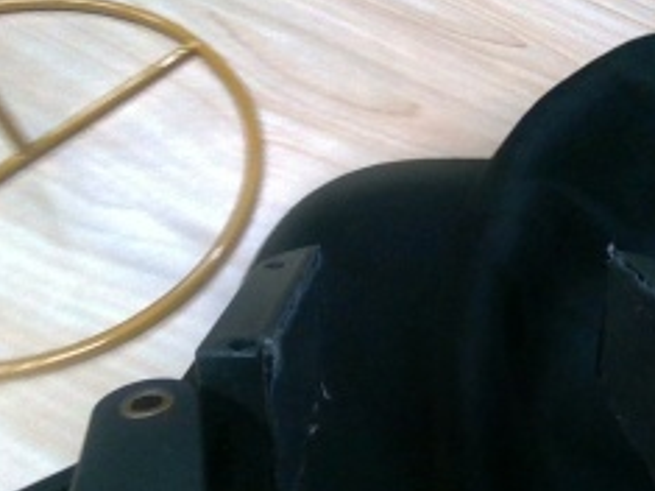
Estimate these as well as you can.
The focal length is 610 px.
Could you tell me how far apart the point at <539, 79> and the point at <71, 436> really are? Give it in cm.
22 cm
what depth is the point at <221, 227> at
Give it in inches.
8 in
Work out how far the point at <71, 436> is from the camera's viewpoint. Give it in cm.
18 cm
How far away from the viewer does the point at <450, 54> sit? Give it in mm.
261 mm
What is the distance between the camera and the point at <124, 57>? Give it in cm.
25 cm
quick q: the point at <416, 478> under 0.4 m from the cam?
yes
